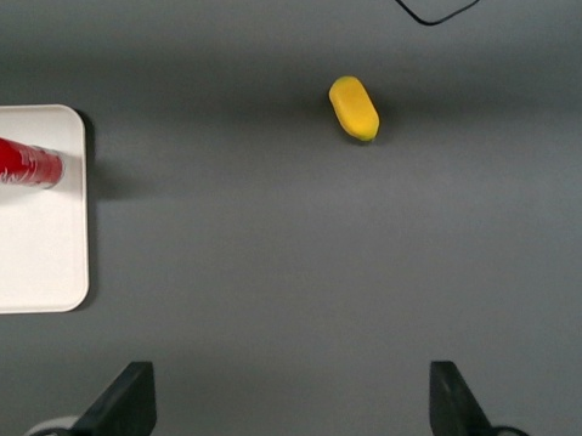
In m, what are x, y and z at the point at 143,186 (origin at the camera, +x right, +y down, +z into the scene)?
(-0.191, -0.041, 0.621)

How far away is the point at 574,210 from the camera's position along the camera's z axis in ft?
2.000

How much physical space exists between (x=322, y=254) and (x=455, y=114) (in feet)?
0.844

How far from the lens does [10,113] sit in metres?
0.624

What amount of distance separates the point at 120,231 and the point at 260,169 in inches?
7.83

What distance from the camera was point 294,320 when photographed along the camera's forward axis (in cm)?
61.7

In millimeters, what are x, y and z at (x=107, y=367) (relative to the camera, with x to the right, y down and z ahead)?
(-238, 194, 622)

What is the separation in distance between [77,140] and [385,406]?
53.4cm

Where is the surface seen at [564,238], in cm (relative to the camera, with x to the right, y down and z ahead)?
(36.9, 2.8, 61.0)

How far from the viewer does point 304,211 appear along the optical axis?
2.024 ft

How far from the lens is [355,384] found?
2.020ft

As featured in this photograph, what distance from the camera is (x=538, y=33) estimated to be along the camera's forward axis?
610 millimetres

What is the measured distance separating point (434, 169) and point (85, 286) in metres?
0.481

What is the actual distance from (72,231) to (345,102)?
388 mm

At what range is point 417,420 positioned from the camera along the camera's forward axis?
0.614m

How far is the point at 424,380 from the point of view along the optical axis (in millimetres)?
614

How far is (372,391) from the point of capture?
2.019 ft

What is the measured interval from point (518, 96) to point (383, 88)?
7.24 inches
